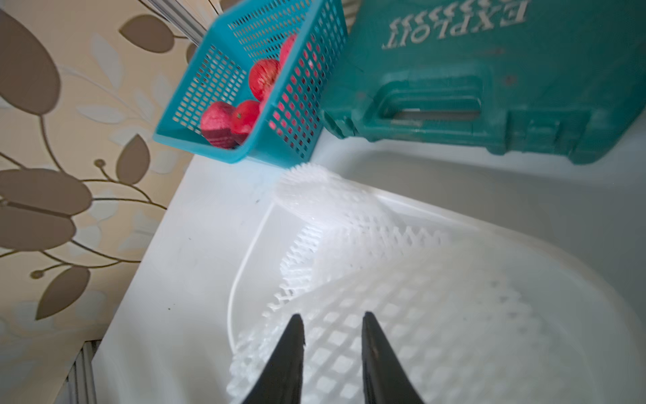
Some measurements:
The distance between the lens and the surface at x=147, y=87 is 52.6 cm.
The surface at x=156, y=247 lies at roughly 50.0 cm from the camera.
Measured from the camera, the closer of the surface at x=103, y=216 and the surface at x=515, y=95 is the surface at x=515, y=95.
Relative to the camera, the surface at x=350, y=88 sits at a depth of 23.7 cm.
The camera's distance to the surface at x=296, y=119 comes out to 26.2 cm.
